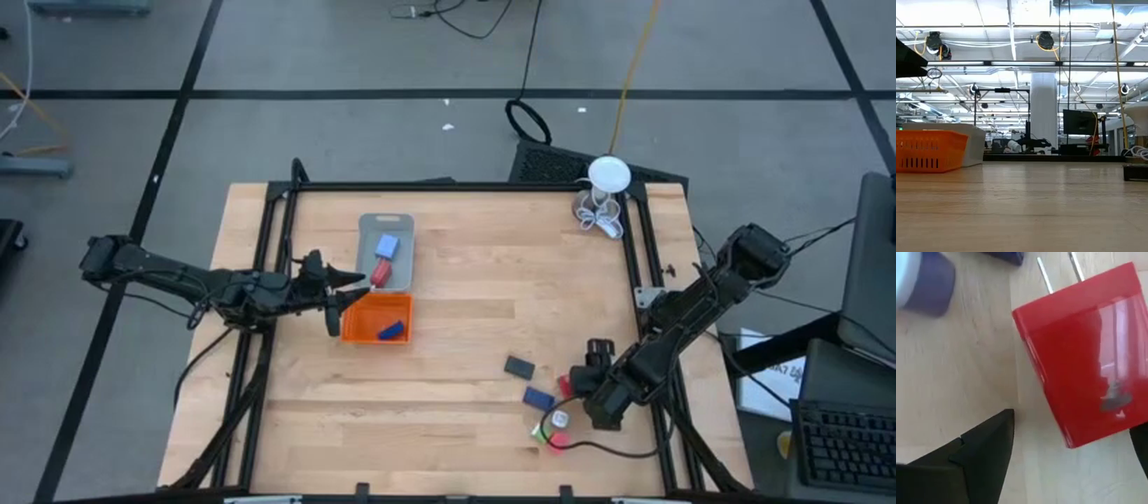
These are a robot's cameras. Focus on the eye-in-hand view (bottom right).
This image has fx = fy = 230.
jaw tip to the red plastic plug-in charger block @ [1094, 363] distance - 0.048 m
